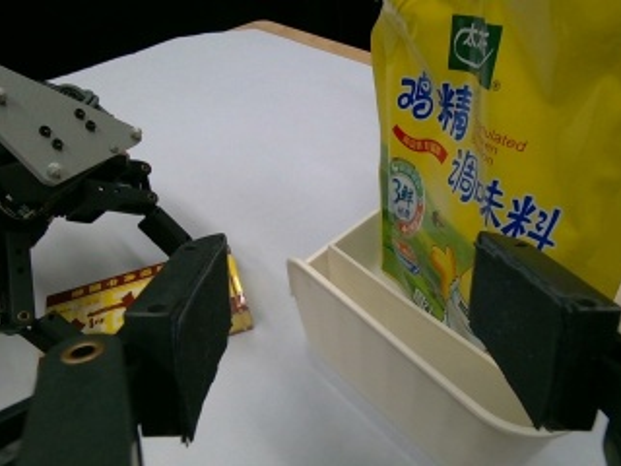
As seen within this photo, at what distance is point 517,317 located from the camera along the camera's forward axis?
0.270 feet

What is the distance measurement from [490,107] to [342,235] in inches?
5.01

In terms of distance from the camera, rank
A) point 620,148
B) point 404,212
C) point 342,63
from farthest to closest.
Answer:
point 342,63, point 404,212, point 620,148

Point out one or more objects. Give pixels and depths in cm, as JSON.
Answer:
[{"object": "packet", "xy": [99, 296], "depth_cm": 26.7}, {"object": "bin wall", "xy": [361, 292], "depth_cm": 23.4}, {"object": "yellow pouch", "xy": [526, 146], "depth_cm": 13.1}]

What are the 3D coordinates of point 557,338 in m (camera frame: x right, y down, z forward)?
(0.042, 0.018, 0.070)

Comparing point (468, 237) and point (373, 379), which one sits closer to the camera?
point (468, 237)

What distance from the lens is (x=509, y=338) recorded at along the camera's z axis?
0.280 ft

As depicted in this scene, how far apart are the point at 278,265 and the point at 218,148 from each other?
0.177 meters

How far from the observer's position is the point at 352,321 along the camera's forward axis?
176 millimetres

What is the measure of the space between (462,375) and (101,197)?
22.7cm

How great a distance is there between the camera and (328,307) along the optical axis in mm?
189

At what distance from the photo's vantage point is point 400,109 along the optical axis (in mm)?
201

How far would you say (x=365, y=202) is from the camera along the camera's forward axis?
0.355 meters

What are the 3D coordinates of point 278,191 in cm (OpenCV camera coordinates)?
(-2.8, -3.7, 37.4)

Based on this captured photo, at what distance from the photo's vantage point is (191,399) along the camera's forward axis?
7.3 cm

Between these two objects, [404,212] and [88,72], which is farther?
[88,72]

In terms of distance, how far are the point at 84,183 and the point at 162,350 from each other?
21.8cm

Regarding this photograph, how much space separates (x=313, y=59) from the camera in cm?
58.1
